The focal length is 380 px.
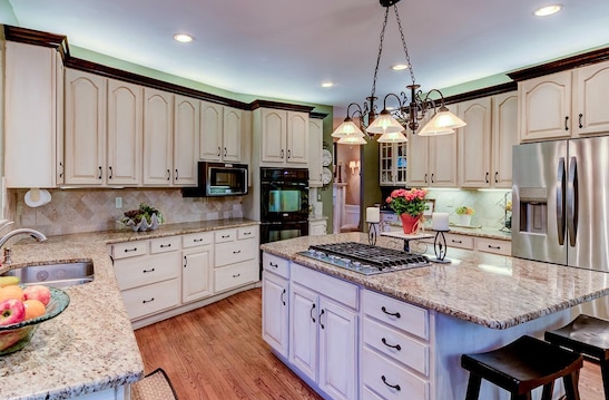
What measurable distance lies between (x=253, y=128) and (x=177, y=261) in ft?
6.59

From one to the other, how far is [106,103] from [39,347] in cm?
297

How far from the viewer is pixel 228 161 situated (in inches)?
191

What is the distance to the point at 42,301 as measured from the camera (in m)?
1.17

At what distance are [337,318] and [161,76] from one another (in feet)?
11.5

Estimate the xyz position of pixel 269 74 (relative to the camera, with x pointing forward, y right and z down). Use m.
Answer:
(4.39, -0.39, -1.42)

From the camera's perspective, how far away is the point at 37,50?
8.98 feet

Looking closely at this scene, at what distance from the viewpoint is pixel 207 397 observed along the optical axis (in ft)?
8.08

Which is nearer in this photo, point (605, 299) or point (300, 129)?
point (605, 299)

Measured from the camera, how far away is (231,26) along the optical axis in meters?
3.09

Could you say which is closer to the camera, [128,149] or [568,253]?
[568,253]

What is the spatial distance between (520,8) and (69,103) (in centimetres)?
362

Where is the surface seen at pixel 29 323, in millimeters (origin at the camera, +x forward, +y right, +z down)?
(1008, -717, 324)

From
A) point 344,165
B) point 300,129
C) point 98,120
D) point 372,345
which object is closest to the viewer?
point 372,345

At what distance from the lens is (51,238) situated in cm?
338

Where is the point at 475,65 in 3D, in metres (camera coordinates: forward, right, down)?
(4.01, 1.81, -1.42)

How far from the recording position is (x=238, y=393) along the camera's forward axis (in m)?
2.50

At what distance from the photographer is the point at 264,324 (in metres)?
3.02

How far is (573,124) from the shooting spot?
3.04 meters

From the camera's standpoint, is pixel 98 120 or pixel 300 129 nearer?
pixel 98 120

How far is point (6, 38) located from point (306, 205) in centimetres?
351

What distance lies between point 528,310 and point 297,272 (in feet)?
4.72

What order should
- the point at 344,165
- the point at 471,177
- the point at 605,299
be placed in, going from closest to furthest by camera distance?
the point at 605,299 → the point at 471,177 → the point at 344,165
